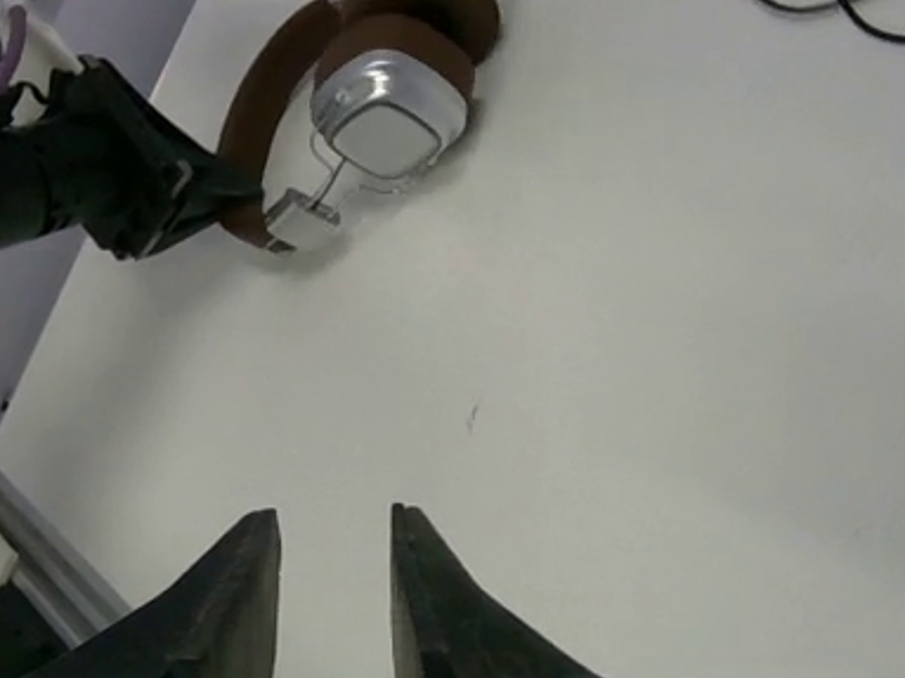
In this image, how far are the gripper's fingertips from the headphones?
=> Approx. 34 cm.
